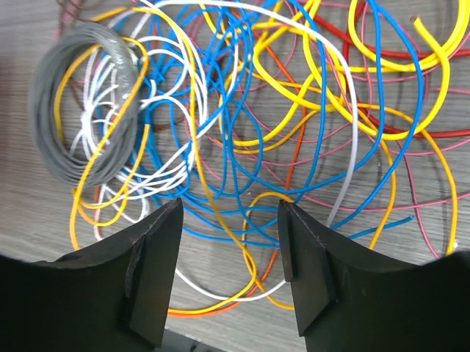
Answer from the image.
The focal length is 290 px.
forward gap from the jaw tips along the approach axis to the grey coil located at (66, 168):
62 millimetres.
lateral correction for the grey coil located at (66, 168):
Left.
